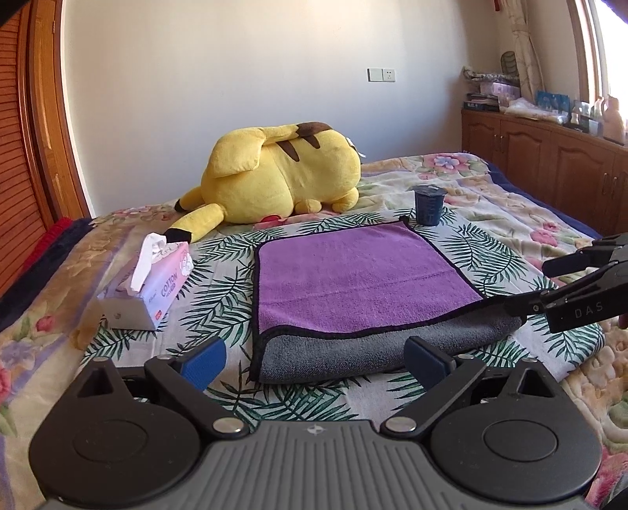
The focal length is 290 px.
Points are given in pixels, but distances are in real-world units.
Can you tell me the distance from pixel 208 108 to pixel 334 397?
163.5 centimetres

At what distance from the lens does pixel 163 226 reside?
27.58 inches

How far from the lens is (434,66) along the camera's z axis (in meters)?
1.401

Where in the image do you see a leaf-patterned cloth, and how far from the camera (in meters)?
(220, 298), 0.383 meters

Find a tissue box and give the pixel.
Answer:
[145, 286]

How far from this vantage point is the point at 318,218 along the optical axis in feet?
2.131

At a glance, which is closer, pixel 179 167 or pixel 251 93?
pixel 251 93

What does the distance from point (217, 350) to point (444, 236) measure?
0.471 meters

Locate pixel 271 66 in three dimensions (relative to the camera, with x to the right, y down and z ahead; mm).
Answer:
(-250, -1130, 1301)

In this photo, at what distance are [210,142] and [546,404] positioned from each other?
5.719ft

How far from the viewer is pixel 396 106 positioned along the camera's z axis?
1.526 metres

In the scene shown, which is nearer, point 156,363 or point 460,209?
point 156,363

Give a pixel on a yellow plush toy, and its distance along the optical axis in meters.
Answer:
(283, 173), 0.638 meters

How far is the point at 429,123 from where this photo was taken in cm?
160.4

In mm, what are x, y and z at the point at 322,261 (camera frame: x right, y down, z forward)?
(8, -16, 441)

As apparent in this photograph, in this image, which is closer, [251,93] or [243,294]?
[243,294]

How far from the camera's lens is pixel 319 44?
1274 millimetres

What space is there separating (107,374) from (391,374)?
0.788ft

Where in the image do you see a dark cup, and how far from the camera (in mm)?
(430,204), 509 mm

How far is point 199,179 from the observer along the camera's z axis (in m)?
1.561

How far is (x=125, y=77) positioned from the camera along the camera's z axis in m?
1.117

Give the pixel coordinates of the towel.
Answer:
[353, 275]
